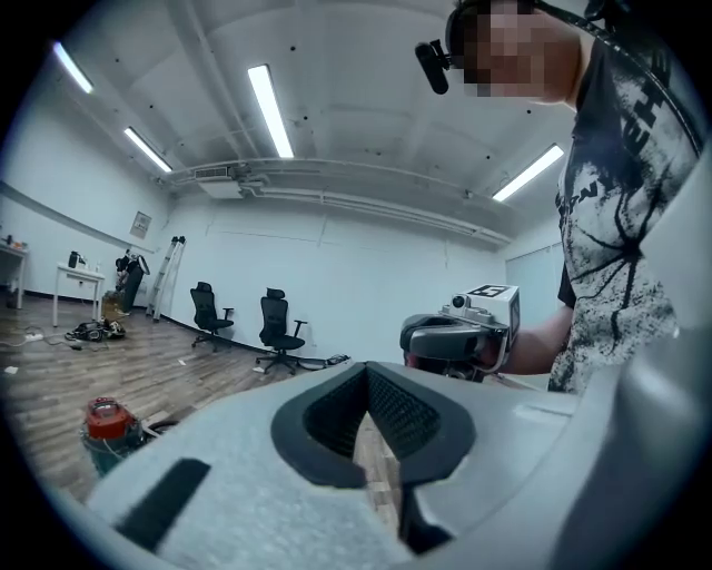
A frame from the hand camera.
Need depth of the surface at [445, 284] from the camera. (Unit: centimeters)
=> 301.7cm
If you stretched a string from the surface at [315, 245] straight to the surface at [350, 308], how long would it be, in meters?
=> 1.311m
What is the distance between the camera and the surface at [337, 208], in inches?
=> 121.5in
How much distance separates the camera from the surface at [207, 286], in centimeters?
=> 248.1cm
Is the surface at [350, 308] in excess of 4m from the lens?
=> no
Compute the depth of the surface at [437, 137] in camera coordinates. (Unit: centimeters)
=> 201.9cm
